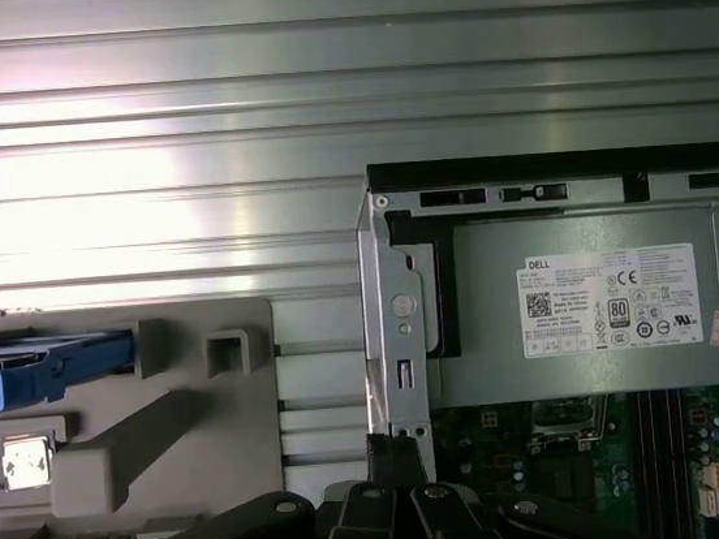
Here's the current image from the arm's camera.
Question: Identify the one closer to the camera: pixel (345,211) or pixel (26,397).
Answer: Pixel (26,397).

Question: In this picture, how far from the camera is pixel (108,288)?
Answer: 372 mm.

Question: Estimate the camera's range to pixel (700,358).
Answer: 221 mm.

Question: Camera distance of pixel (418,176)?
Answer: 208 mm.

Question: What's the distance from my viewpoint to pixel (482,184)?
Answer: 209 mm.

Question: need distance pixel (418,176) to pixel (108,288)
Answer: 269 mm.

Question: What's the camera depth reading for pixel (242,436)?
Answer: 367 mm.

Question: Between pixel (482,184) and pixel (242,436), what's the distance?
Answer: 257 mm.

